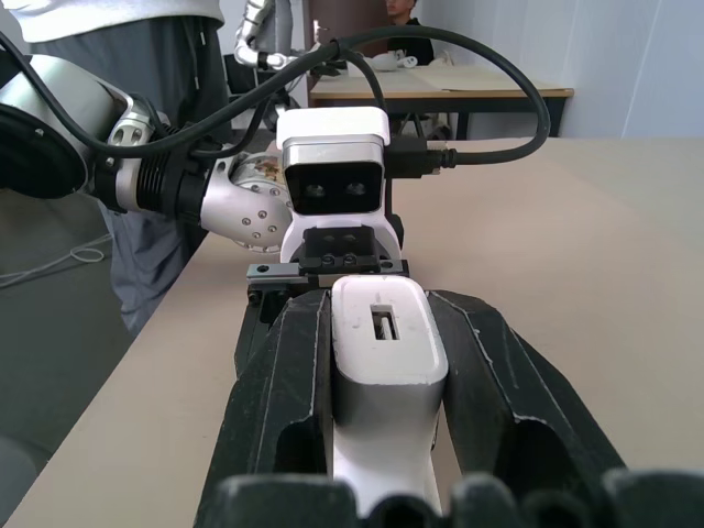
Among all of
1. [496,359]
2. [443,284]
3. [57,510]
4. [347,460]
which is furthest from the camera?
[443,284]

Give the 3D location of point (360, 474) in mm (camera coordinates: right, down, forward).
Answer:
(3, 45, 92)

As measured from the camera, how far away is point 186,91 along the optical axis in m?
0.80

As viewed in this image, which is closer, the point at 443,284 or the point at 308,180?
the point at 308,180

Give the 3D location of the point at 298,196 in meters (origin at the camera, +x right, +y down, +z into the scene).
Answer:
(-0.022, -0.031, 0.199)

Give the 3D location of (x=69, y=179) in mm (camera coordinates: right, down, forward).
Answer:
(-164, -50, 256)

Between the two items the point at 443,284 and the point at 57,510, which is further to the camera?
the point at 443,284

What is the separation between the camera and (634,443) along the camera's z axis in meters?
0.19

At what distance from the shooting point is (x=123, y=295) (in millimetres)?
977

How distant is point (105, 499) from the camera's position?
17.2 centimetres

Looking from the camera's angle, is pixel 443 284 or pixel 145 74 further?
pixel 145 74

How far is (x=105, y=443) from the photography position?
19.6 centimetres

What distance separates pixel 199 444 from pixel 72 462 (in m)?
0.06

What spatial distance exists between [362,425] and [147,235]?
2.969 ft

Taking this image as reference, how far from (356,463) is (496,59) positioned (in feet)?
0.67

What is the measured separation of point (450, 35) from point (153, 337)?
240 mm

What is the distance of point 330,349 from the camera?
8.1 cm

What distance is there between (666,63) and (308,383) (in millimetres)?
1075

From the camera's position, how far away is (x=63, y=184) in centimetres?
25.7

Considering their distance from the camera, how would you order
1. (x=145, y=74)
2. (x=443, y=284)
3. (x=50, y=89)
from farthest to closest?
(x=145, y=74) → (x=443, y=284) → (x=50, y=89)

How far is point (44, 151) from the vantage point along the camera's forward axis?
0.786 feet

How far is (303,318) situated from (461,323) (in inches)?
1.10

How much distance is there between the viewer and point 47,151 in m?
0.24
